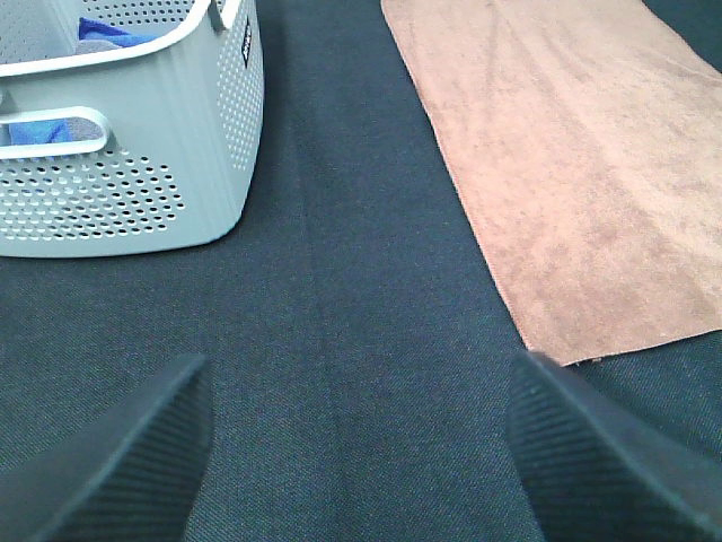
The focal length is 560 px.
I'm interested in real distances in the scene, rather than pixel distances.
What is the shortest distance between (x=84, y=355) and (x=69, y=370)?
1.4 centimetres

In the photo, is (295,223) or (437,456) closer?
(437,456)

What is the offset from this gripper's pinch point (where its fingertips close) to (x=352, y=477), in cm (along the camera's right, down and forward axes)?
(-0.4, 11.0, 22.2)

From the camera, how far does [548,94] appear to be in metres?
0.59

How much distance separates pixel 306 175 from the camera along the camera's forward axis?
524mm

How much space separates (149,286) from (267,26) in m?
0.41

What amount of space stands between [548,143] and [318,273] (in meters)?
0.27

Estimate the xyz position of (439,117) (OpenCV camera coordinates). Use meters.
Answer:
(0.083, -0.132, 0.573)

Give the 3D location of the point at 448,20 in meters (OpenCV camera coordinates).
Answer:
(0.112, -0.281, 0.699)

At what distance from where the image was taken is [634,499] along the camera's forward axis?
0.239 ft

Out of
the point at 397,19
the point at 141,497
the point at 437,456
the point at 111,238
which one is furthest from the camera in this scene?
the point at 397,19

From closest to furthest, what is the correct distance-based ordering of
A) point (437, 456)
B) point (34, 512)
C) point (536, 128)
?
1. point (34, 512)
2. point (437, 456)
3. point (536, 128)

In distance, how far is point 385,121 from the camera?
1.879ft

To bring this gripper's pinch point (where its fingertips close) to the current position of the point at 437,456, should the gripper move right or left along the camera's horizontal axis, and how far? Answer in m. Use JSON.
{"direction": "right", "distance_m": 0.049}

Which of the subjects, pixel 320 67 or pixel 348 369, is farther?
pixel 320 67

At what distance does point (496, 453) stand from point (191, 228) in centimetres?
28.1

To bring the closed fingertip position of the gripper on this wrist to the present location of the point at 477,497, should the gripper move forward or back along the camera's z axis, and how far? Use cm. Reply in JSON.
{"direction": "forward", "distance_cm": 21.3}

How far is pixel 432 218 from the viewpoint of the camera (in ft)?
1.58

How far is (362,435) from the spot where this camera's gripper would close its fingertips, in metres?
0.26

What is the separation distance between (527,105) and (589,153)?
3.49 inches

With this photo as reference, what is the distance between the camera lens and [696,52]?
2.083ft

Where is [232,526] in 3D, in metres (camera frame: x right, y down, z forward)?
(-0.073, 0.163, 0.327)

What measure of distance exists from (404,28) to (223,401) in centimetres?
50.9

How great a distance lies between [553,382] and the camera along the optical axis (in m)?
0.10

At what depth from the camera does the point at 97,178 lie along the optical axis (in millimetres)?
397

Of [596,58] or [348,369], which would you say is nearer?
[348,369]

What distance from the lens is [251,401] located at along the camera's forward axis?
0.38m
